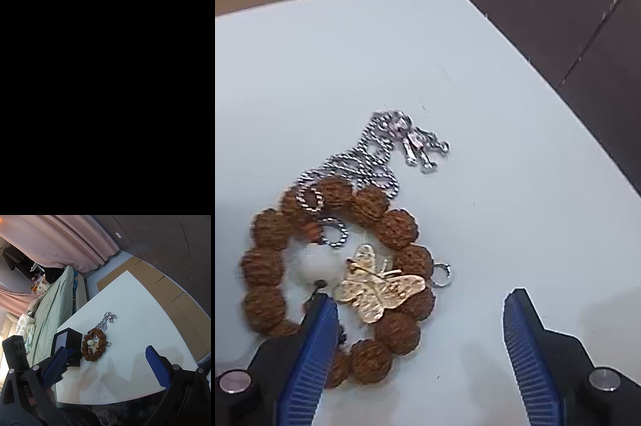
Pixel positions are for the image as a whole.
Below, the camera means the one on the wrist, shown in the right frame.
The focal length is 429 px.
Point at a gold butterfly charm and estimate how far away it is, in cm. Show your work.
Pixel: (378, 287)
Opposite edges: (347, 262), (399, 306)
Size in pixels = sqrt((399 - 347)^2 + (306 - 262)^2) = 68 px
True size: about 3.1 cm
Depth = focal length * true size / size in pixels = 429 * 3.1 / 68 = 19.6 cm
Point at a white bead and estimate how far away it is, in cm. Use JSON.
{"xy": [315, 267], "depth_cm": 17.8}
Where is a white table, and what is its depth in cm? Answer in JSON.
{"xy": [256, 74], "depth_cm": 23.7}
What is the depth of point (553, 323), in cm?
20.7
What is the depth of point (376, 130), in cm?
23.8
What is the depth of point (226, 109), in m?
0.219
